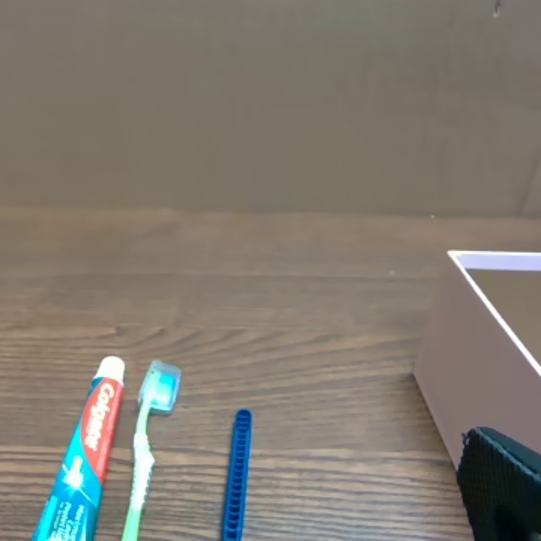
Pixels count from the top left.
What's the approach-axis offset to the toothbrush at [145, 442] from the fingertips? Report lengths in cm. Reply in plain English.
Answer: The axial distance from the jaws to the toothbrush at [145, 442] is 14.9 centimeters.
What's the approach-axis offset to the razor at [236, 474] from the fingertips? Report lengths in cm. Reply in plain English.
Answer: The axial distance from the jaws to the razor at [236, 474] is 12.9 centimeters.
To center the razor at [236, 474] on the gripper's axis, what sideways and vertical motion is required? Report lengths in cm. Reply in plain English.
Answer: The in-plane displacement from the gripper axis to the razor at [236, 474] amounts to 0.7 centimeters right and 15.5 centimeters down.
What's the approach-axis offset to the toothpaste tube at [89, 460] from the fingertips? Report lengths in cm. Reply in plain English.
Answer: The axial distance from the jaws to the toothpaste tube at [89, 460] is 12.7 centimeters.
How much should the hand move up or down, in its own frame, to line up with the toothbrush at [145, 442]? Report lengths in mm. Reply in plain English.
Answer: The up/down move of the end effector in its own frame that lines it up with the toothbrush at [145, 442] is 150 millimeters down.
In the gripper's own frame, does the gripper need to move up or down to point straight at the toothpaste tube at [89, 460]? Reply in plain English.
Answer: In the tool frame, pointing straight at the toothpaste tube at [89, 460] requires the gripper to move down.
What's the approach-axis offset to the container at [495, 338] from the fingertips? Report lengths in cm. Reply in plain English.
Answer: The axial distance from the jaws to the container at [495, 338] is 14.6 centimeters.
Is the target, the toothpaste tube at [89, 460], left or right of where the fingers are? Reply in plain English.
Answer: Relative to the gripper, the toothpaste tube at [89, 460] is on the left.
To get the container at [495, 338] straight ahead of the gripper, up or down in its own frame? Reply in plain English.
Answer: In the gripper frame, pointing straight at the container at [495, 338] requires the gripper to move down.
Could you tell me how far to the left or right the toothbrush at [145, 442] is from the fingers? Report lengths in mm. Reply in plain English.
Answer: With respect to the gripper tips, the lateral displacement of the toothbrush at [145, 442] is 48 millimeters left.
